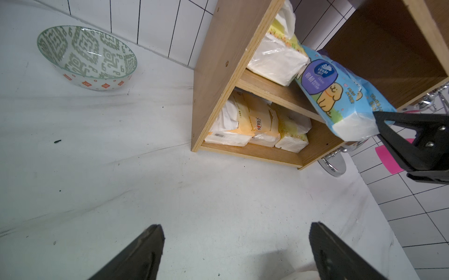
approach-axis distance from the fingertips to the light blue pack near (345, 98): 13.0 cm.
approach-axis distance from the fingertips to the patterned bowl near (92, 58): 25.8 cm.
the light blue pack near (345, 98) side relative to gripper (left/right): Right.
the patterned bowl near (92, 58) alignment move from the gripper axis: Left 25.5 cm, then up 8.4 cm.
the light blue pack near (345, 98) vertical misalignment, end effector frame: Up 4.5 cm.
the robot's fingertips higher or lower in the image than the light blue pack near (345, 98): Lower.
